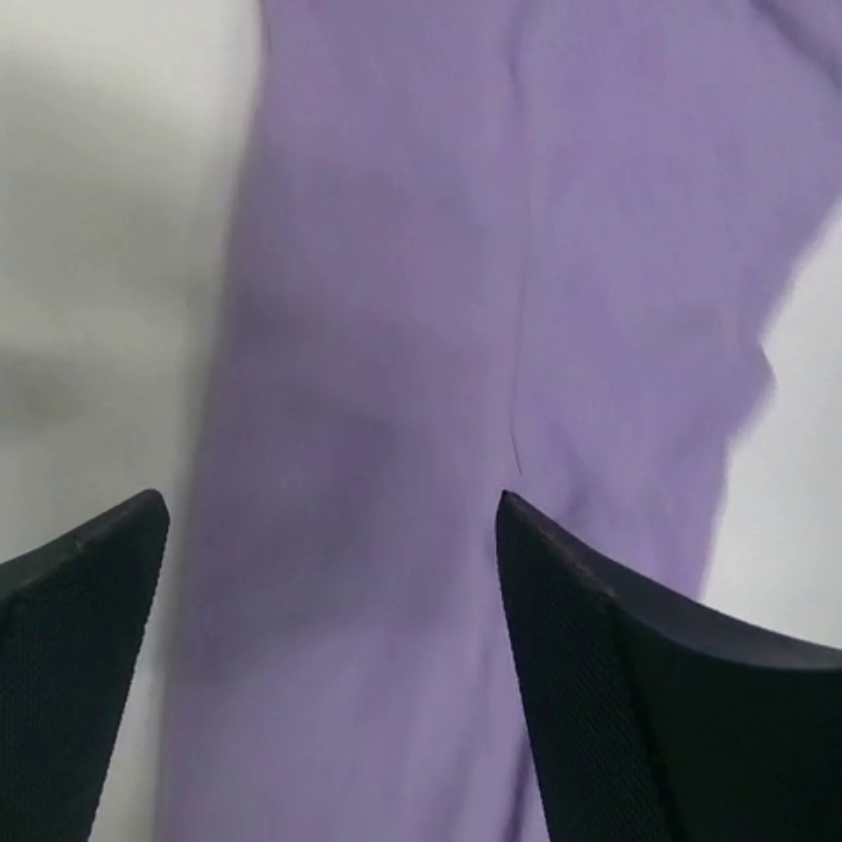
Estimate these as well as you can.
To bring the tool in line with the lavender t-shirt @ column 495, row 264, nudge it right.
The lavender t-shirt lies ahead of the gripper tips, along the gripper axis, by 0.10 metres.
